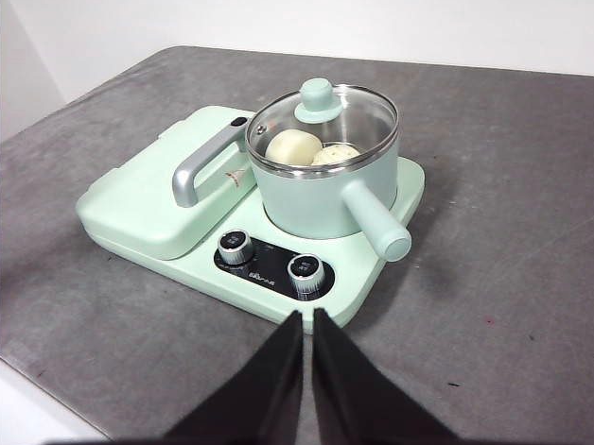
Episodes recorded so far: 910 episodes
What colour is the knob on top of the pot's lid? Pale mint green
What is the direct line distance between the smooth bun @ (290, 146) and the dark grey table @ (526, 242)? 0.274 m.
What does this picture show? It shows a cooking appliance with two control dials and a lidded pot, standing on a dark tabletop.
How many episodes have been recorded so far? So far, 910 episodes have been recorded.
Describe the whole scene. A pale green countertop cooking appliance sits on a dark grey surface, with a lidded pot on its right side and a closed, handled section on its left. Pale, rounded pieces of food can be seen through the pot's clear lid. Dark gripper fingers reach in from the bottom edge of the photo.
